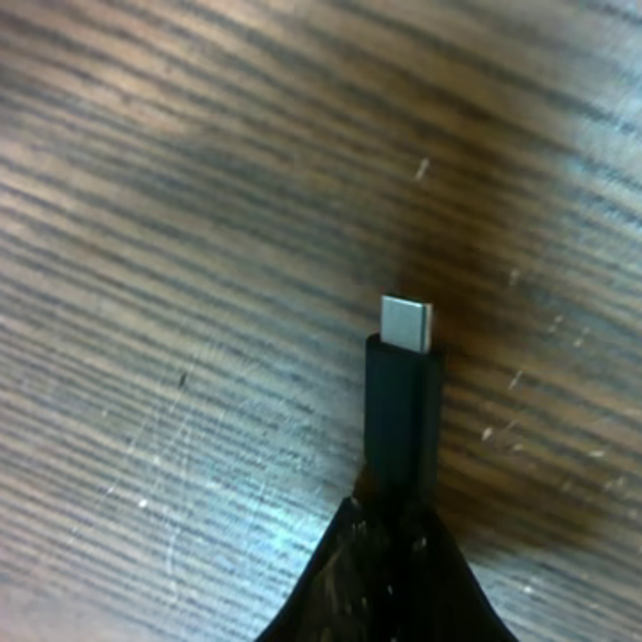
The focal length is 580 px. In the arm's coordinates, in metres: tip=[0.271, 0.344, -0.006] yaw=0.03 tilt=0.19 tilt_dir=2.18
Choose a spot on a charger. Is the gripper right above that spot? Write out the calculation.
Charger: pixel (400, 419)
Going straight down, the gripper lands at: (403, 519)
Offset right in the image ≈ 0.001 m
Offset up in the image ≈ 0.021 m
Image right, in the arm's axes = (cos(yaw), sin(yaw)) = (cos(0.03), sin(0.03)) = (1.000, 0.030)
Image up, in the arm's axes = (-sin(yaw), cos(yaw)) = (-0.030, 1.000)
Move = offset right × image right + offset up × image up = 0.001 × (1.000, 0.030) + 0.021 × (-0.030, 1.000) = (0.000, 0.021) m
Goal = tip + move = (0.271, 0.344) + (0.000, 0.021) = (0.271, 0.365) m
Distance to move = √(0.000² + 0.021²) = 0.021 m
Lined up (within 0.02 m)? 0.021 ≥ 0.02, so no
